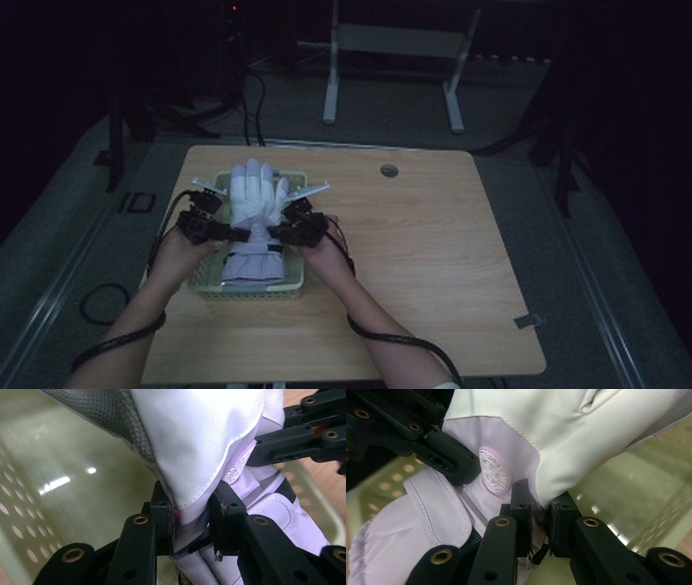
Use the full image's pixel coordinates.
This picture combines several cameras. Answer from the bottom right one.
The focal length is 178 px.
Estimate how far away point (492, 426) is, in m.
0.085
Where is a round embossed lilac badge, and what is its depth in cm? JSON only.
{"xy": [494, 471], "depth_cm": 9.2}
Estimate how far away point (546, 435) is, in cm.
7.9
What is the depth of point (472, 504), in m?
0.098
